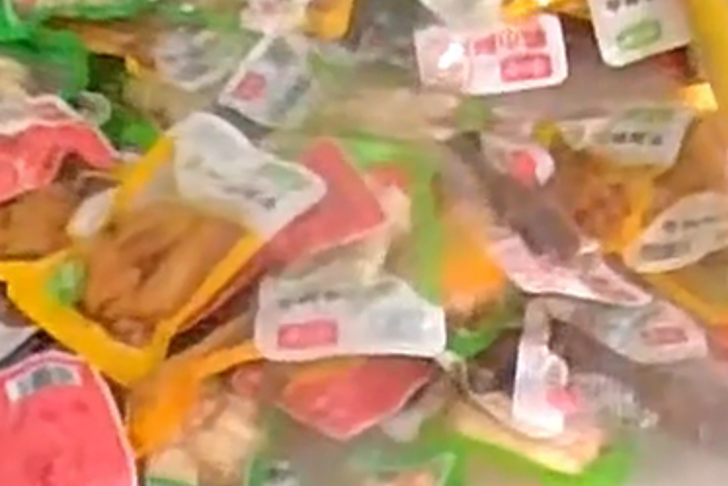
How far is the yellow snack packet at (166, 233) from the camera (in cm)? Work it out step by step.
Edges: (260, 145), (63, 344)
Actual size ≈ 12.9 cm
Size in the image = √((260 − 63)² + (344 − 145)²) = 280 px
Focal length ≈ 1380 px
Depth = focal length × actual size ÷ size in the image = 1380 × 12.9 ÷ 280 = 63.6 cm
